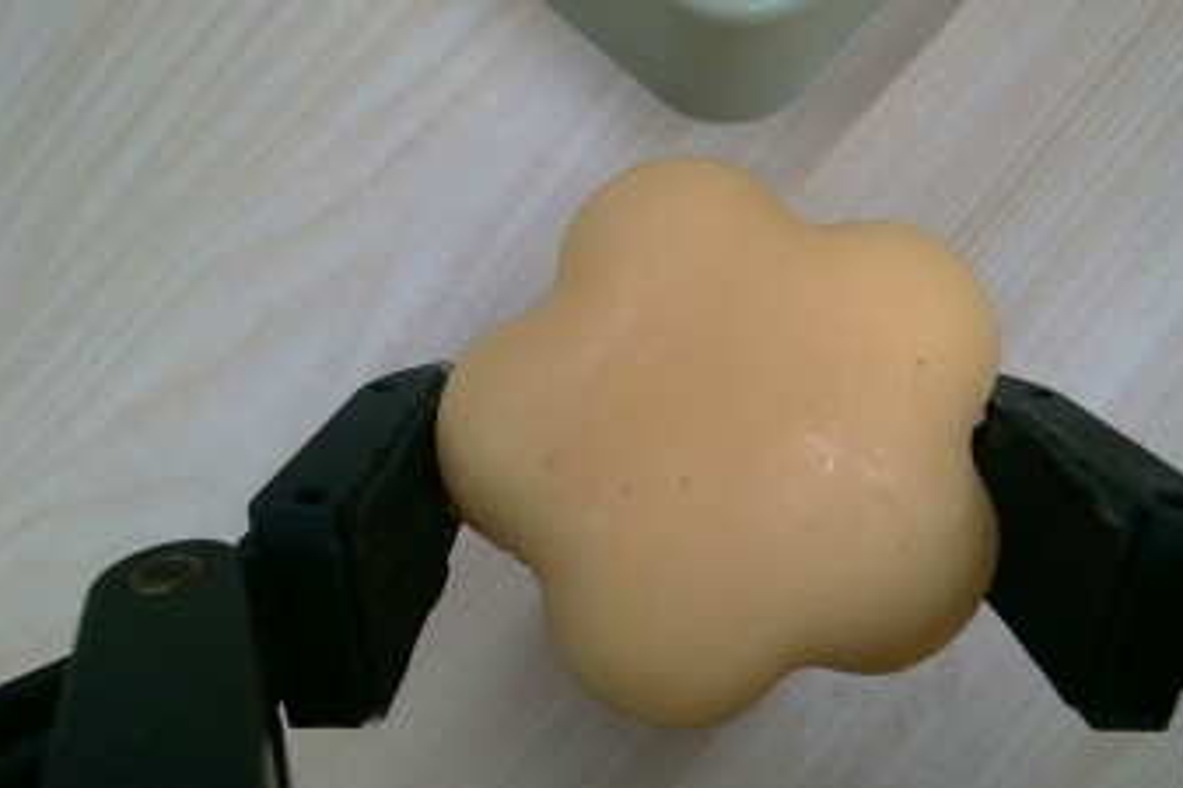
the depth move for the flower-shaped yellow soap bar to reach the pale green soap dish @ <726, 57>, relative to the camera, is farther
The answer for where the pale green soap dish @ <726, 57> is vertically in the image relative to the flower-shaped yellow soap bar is up.
